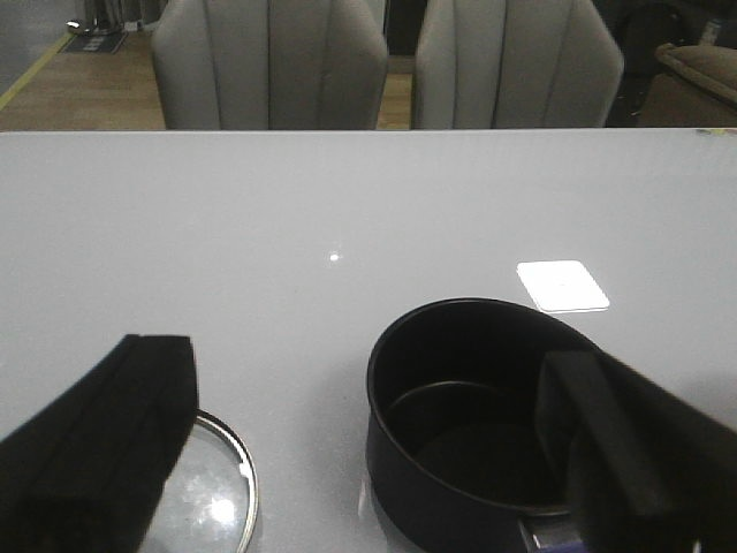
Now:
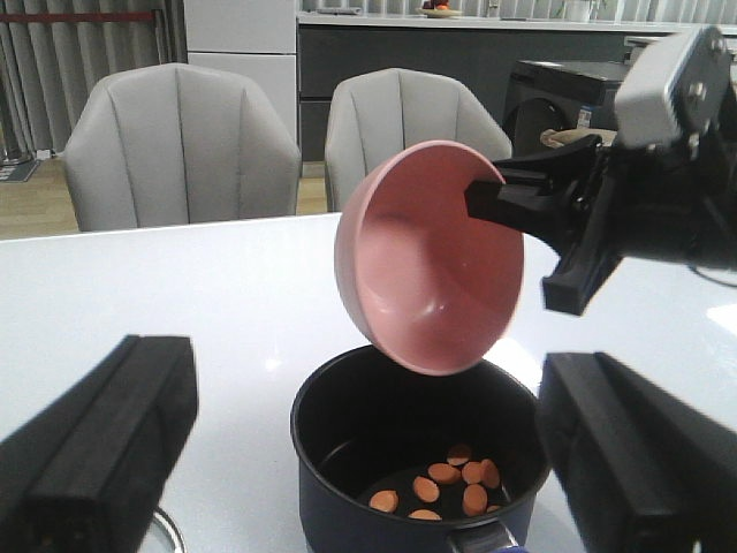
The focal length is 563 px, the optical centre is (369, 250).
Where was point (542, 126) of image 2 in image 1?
[659, 37]
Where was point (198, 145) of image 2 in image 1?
[284, 38]
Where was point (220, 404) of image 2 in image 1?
[294, 331]
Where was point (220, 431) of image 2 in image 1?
[293, 358]
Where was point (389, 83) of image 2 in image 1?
out of view
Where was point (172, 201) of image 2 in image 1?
[254, 97]
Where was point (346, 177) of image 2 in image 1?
[434, 86]
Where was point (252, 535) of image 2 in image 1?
[319, 468]
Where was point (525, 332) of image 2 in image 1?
[614, 289]
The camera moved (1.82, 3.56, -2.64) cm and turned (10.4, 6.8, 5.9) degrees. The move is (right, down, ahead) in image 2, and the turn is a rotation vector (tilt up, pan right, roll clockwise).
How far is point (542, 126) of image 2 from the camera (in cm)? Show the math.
Same point in image 1: (659, 37)
Lens distortion: small
With the camera's turn undone = (659, 37) rotated by (-10.4, -6.8, -5.9) degrees = (551, 132)
Disparity in x = 551 - 542 = 9 px, too small to triangulate
Estimated depth ≈ 216.9 cm
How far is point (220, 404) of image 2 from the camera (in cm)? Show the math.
Same point in image 1: (294, 331)
Lens distortion: small
With the camera's turn undone = (294, 331) rotated by (-10.4, -6.8, -5.9) degrees = (234, 454)
Disparity in y = 454 - 404 = 50 px
Pixels from centre = 454 - 250 = 204 px
Depth = (focal length × move down - pixels from centre × move ahead) / disparity = (563 × 3.56 - 204 × (-2.64)) / 50 = (2004.28 - (-538.56)) / 50 = 2542.84 / 50 = 50.9 cm
